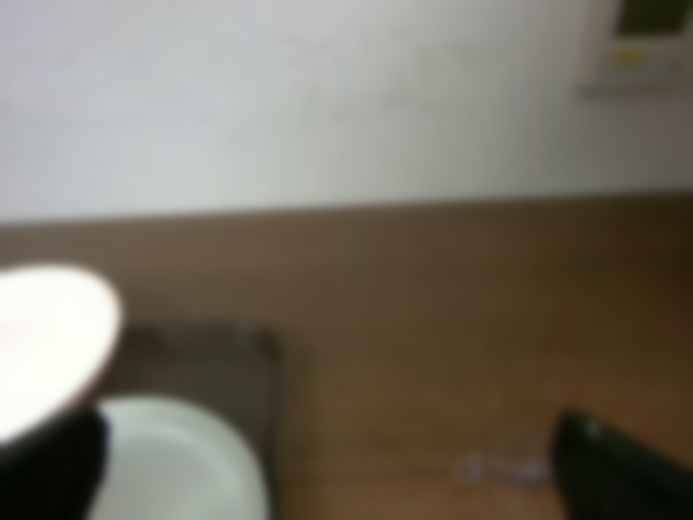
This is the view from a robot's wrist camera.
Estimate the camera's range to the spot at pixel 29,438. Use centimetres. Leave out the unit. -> 7.4
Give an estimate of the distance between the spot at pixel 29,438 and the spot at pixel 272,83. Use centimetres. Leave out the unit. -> 53.0
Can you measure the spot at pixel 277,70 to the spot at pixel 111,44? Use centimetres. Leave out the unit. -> 18.7
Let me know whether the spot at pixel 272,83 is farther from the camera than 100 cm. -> no
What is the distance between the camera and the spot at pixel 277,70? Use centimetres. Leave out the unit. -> 53.9
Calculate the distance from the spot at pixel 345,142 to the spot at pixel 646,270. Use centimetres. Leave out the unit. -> 35.7
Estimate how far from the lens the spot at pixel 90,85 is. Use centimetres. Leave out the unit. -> 52.8
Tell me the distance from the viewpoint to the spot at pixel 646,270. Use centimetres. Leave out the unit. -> 47.7
